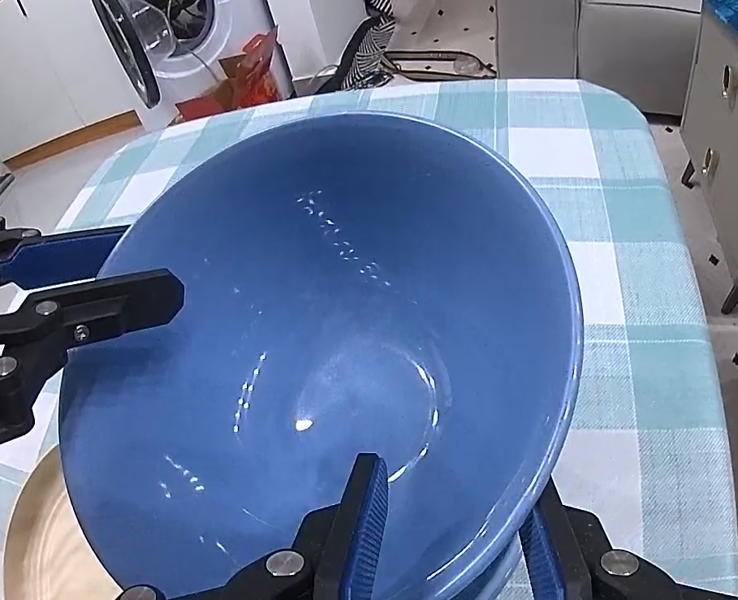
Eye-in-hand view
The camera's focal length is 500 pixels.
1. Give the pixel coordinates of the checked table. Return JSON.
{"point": [635, 435]}
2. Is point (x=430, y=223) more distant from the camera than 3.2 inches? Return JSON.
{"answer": true}
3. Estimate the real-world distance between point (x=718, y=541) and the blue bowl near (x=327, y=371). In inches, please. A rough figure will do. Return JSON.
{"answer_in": 9}
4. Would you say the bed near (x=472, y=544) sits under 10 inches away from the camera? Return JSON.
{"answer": null}
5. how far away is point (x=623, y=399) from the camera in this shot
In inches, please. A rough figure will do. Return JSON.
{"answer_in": 10}
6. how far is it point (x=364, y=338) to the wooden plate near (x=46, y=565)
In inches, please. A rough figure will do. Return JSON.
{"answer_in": 11}
